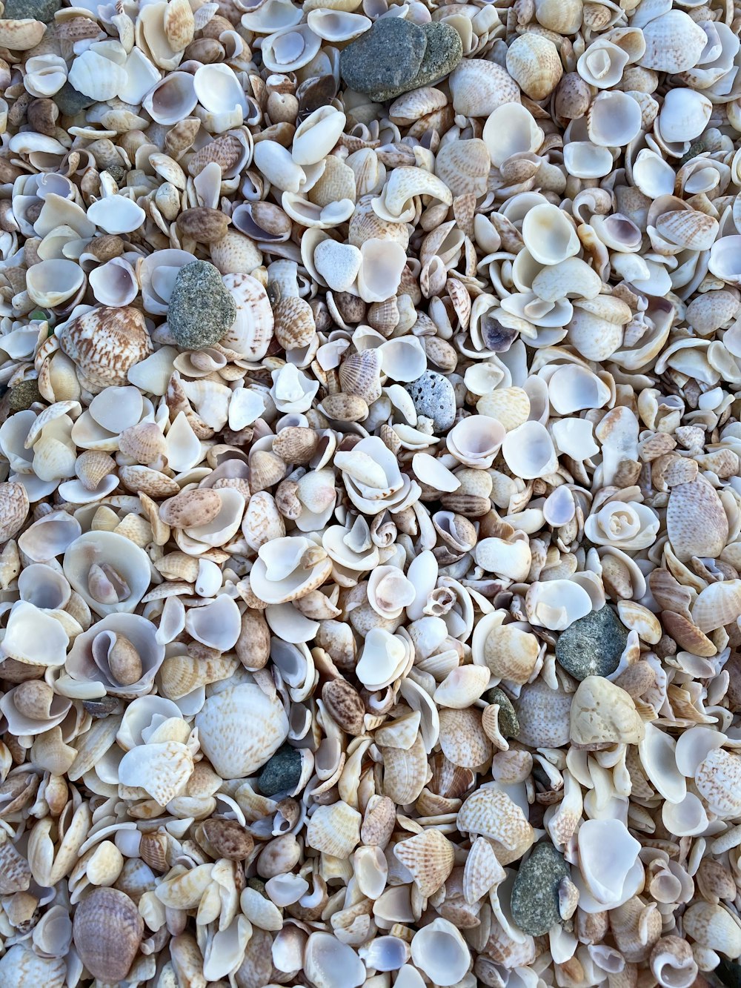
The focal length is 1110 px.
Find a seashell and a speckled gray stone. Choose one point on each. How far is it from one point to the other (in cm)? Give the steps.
Seashell: pixel (240, 729), depth ≈ 30.8 cm
Speckled gray stone: pixel (200, 306), depth ≈ 32.1 cm
Offset in the image plane ≈ 12.0 cm
Depth offset = 32.1 - 30.8 = 1.3 cm
Distance = sqrt(offset in the image plane^2 + depth offset^2) = sqrt(12.0^2 + 1.3^2) = 12.1 cm
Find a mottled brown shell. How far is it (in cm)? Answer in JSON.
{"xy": [106, 345], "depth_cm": 32.3}
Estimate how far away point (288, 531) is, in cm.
32.9
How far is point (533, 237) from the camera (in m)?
0.354
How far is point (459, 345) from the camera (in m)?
0.353
